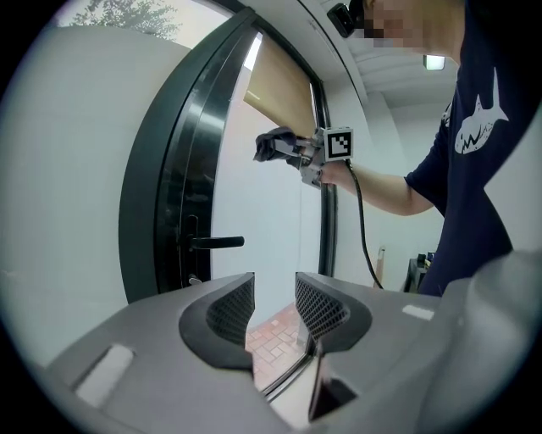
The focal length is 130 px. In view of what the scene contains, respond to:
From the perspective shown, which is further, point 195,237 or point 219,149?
point 219,149

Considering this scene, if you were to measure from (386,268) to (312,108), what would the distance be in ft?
5.082

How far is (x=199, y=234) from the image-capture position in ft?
0.887

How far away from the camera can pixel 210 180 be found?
0.968 feet

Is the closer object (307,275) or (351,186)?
(307,275)

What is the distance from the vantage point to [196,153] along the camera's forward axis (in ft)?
0.829

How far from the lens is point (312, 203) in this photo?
2.328ft

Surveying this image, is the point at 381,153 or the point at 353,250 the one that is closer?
the point at 353,250

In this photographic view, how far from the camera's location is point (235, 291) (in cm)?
8.1

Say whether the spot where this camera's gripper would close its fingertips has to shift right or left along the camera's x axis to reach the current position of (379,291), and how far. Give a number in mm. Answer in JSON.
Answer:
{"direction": "right", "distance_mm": 60}

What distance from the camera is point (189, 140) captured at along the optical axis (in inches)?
8.86

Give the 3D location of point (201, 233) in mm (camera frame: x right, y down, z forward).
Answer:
(-166, 44, 274)

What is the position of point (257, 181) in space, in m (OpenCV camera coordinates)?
(-0.052, -0.112, 0.423)

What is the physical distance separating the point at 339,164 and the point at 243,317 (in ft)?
1.083

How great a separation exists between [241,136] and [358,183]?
14.74 inches

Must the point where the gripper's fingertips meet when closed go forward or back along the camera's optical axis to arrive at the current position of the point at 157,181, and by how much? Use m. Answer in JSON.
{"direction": "forward", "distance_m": 0.071}

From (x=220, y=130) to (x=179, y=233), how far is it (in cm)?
28.7

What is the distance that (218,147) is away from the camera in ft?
1.001

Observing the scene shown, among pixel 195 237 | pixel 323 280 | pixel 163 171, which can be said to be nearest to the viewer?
pixel 323 280

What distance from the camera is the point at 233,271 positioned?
351 mm

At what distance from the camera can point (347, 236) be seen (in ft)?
2.678

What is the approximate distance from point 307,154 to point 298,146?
29mm

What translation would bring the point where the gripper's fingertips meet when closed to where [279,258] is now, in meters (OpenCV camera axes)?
(0.023, 0.124, 0.393)

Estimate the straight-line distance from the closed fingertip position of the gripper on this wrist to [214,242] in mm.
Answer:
194

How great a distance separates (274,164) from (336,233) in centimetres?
68.2

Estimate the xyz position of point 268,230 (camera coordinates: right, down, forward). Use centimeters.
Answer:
(-1.6, 5.6, 45.9)

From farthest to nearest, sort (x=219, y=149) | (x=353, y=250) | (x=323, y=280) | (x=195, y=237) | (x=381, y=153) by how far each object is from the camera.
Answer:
(x=381, y=153) > (x=353, y=250) > (x=219, y=149) > (x=195, y=237) > (x=323, y=280)
